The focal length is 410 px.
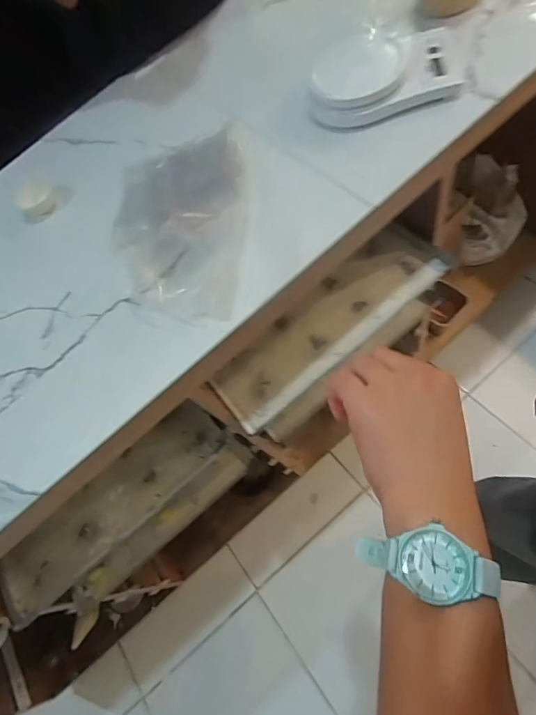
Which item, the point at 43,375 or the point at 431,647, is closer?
the point at 431,647

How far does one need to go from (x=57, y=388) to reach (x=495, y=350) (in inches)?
43.53

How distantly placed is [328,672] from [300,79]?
1.211 metres

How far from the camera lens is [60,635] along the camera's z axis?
3.369 feet

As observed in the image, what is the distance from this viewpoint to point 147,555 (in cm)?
70.3

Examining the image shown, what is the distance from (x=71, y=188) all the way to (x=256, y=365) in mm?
408

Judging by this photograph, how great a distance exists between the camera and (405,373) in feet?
0.823

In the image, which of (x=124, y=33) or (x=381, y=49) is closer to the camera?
(x=381, y=49)

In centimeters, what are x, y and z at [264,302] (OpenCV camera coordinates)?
(-0.4, -6.7, 48.8)

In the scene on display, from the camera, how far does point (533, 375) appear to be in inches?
43.44

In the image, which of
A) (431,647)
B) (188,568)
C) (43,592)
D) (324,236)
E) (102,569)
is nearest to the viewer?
(431,647)

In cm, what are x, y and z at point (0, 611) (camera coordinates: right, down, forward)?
(-37.6, 35.6, 56.8)

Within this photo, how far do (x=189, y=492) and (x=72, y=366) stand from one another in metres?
0.334

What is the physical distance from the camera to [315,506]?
3.692 feet

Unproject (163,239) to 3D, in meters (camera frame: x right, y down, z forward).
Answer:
(-0.134, -0.151, 0.520)

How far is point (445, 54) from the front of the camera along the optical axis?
1.695ft

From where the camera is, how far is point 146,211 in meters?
0.544

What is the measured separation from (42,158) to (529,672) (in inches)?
55.13

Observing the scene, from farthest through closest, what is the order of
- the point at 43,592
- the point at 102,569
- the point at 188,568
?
the point at 188,568 → the point at 102,569 → the point at 43,592

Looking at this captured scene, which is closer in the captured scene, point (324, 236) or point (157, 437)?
point (324, 236)

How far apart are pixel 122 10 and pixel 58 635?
1403 millimetres

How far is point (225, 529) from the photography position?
1082 mm

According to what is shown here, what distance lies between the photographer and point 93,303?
53.5 centimetres
